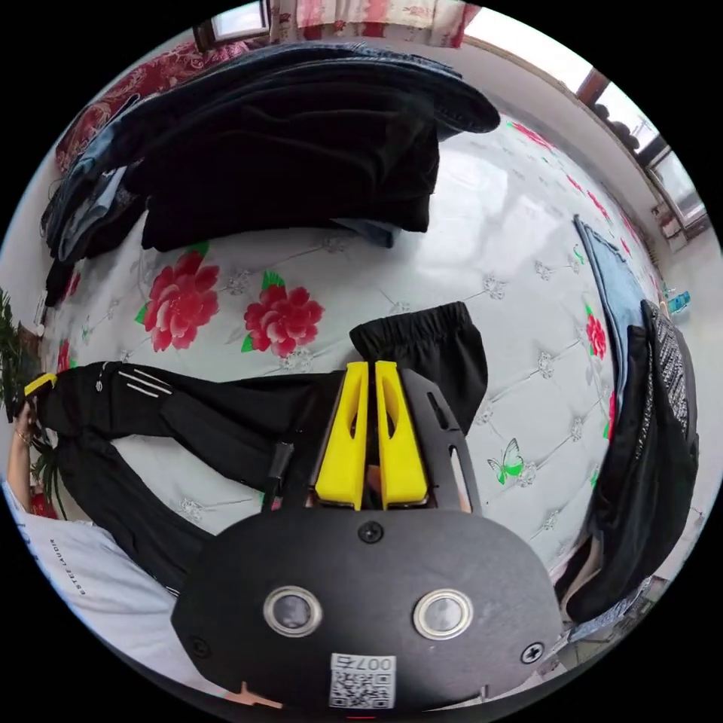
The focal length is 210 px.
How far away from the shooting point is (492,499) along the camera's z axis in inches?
8.56

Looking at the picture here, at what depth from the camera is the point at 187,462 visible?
0.211 metres

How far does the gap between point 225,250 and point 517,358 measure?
1.465 feet

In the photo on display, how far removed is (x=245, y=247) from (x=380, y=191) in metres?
0.203

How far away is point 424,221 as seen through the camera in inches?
8.57

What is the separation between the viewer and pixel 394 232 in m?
0.226

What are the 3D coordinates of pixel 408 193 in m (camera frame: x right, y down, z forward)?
(0.048, -0.183, 0.174)

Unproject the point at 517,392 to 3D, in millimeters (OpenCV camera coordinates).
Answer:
(205, 33, 236)

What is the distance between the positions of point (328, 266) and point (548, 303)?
1.143 ft

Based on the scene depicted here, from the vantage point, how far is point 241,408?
0.686ft

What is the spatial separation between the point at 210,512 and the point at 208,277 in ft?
1.090

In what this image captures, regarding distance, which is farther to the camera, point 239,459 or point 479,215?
point 479,215

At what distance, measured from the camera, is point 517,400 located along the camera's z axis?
23.5 cm

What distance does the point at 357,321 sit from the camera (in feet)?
0.788

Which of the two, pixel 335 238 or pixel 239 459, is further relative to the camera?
pixel 335 238

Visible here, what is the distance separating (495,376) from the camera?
0.780 ft

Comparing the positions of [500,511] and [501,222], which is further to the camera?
[501,222]

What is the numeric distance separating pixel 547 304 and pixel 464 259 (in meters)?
0.164

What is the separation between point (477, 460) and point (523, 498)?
0.117 m

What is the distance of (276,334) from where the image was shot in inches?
9.30

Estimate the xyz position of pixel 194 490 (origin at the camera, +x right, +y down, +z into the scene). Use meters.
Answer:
(-0.233, 0.169, 0.206)
